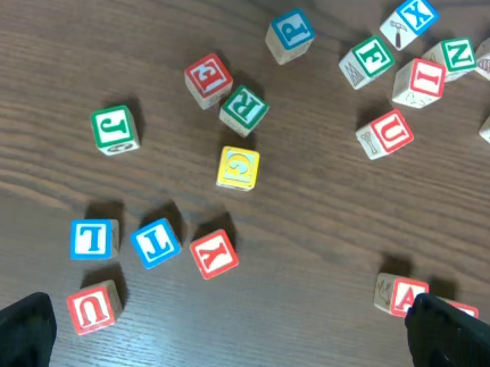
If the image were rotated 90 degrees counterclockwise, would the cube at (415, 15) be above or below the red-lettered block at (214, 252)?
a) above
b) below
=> a
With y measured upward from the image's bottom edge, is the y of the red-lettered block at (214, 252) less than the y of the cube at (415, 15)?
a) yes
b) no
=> a
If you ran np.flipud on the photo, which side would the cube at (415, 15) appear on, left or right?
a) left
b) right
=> b
